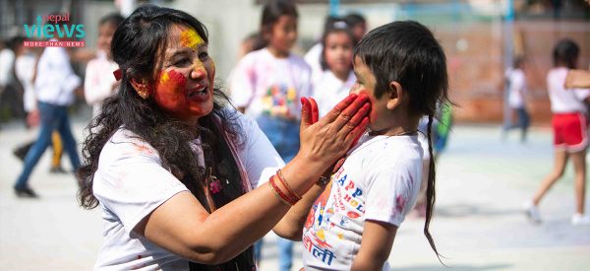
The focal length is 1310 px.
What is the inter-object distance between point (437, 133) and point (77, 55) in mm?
4324

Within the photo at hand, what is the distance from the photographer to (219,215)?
10.9ft

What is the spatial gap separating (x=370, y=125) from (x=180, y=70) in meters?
0.57

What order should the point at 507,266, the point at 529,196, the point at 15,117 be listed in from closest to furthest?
1. the point at 507,266
2. the point at 529,196
3. the point at 15,117

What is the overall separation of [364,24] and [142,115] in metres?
7.78

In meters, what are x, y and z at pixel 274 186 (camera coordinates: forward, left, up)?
(3.26, 0.05, -0.13)

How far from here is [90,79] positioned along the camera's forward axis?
11.2 meters

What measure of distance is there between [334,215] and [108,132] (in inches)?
28.8

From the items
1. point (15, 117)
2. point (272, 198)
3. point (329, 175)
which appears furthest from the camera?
point (15, 117)

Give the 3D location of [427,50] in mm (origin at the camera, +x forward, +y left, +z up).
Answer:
(3688, -373, 238)

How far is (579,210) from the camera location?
37.1ft

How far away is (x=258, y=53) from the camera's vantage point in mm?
8959

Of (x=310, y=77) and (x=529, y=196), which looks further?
(x=529, y=196)

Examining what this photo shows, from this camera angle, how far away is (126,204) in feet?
11.4

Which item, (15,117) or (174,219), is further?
(15,117)

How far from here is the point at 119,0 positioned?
12.9 meters

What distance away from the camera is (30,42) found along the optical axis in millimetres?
6797

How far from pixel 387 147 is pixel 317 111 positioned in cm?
25

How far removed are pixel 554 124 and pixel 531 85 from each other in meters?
16.6

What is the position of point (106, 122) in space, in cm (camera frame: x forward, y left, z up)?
(395, 57, 4)

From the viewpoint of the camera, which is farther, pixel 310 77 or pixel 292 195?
pixel 310 77

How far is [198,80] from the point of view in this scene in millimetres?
3799

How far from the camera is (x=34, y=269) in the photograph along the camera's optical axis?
332 inches
